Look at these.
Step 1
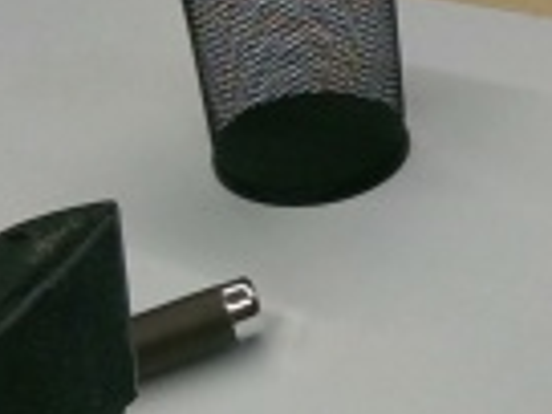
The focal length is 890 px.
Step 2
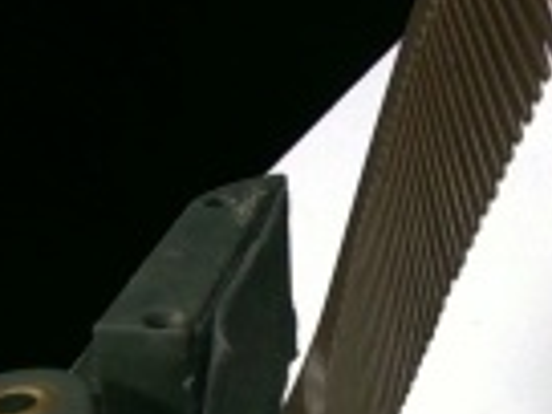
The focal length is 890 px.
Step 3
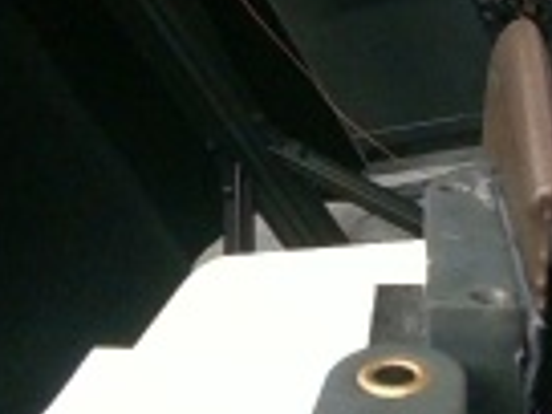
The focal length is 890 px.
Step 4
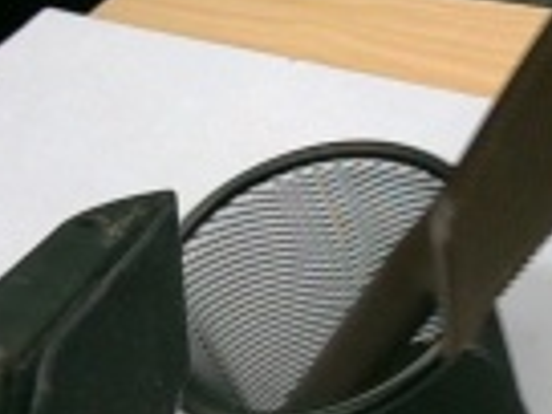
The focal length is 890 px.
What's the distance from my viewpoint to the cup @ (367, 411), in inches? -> 7.2
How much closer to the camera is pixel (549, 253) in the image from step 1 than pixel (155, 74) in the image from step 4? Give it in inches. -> 7.3
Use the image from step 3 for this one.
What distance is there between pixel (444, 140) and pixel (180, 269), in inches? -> 21.1
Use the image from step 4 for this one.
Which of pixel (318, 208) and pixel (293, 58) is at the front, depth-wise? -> pixel (318, 208)
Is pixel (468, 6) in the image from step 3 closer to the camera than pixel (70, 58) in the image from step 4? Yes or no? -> No
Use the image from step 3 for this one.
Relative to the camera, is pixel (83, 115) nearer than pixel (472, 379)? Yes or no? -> No
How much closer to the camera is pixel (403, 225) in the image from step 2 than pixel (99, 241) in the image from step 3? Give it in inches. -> 54.7
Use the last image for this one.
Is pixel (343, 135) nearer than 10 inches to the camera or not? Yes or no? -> No
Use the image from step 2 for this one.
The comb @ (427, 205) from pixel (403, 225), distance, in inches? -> 0.3
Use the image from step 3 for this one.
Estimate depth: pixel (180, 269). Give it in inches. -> 64.3
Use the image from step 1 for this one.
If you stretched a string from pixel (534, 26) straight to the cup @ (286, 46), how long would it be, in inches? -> 7.8
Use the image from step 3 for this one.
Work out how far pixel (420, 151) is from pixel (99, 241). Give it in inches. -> 23.5
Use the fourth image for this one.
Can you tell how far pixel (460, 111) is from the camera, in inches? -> 15.3
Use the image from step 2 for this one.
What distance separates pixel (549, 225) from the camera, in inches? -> 15.3
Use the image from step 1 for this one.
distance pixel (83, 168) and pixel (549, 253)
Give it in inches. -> 8.0
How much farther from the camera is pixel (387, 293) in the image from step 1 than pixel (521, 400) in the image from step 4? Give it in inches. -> 1.8
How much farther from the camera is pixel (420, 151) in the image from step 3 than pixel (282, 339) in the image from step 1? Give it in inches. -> 54.2
